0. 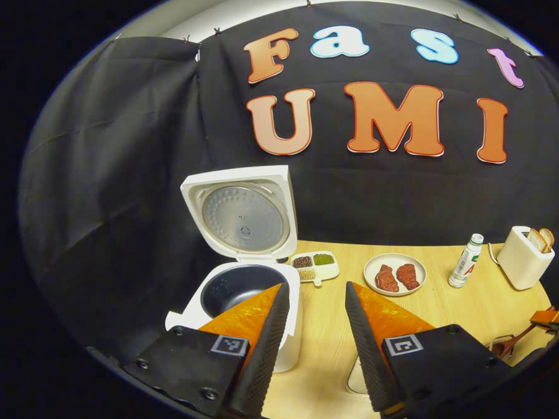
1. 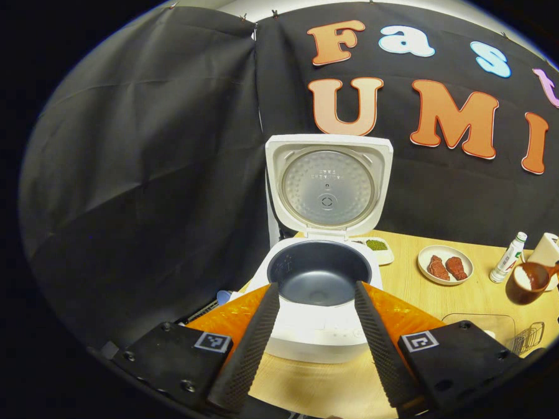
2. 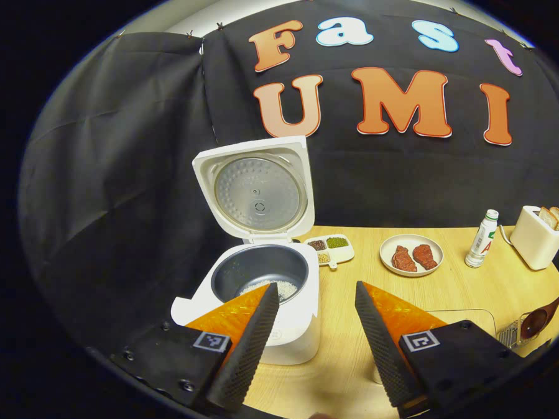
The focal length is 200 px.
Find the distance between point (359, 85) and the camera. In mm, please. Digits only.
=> 527
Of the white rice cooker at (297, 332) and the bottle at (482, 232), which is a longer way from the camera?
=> bottle
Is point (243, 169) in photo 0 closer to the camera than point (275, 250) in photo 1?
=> yes
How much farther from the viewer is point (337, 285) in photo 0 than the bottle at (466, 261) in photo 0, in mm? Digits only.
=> 202
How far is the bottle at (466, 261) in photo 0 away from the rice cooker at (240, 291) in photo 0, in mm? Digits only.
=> 610
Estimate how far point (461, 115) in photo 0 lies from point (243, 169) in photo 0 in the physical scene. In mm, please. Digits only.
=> 714
